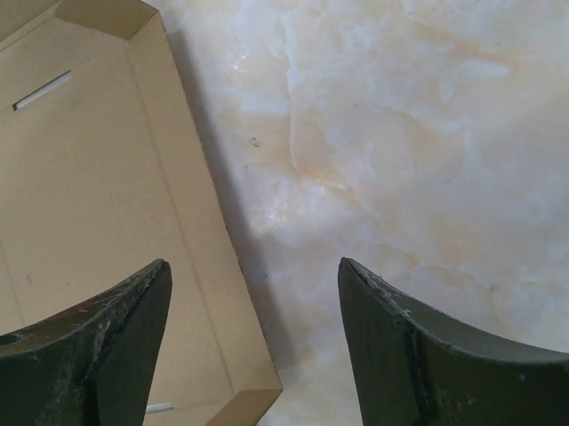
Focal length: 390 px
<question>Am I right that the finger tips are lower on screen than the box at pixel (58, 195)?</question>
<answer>Yes.</answer>
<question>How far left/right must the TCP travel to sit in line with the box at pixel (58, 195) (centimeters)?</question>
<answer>Roughly 12.0 cm to the left for the box at pixel (58, 195).</answer>
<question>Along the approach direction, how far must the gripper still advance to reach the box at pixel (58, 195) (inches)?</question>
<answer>Roughly 3.0 in ahead of the tips.</answer>
